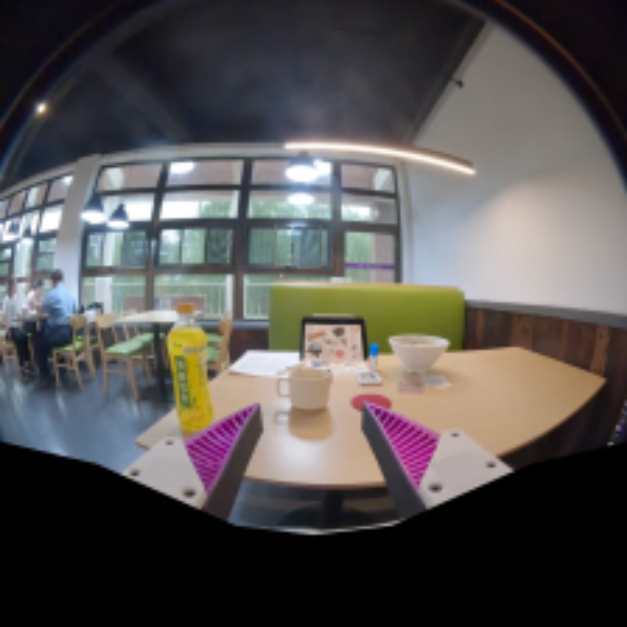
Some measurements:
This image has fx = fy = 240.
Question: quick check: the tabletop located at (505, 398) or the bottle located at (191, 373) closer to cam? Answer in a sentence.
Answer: Pretty sure it's the bottle.

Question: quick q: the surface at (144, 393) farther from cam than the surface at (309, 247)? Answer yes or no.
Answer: No.

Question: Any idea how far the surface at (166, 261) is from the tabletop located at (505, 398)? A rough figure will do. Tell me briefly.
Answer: 3.4 m or so.

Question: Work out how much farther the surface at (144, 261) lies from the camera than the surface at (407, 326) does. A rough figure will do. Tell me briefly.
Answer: 1.2 m, approximately.

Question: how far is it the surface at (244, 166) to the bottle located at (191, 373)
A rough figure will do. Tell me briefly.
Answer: ~3.2 m

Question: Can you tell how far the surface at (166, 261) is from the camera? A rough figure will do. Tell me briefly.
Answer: Depth: 2.7 m.

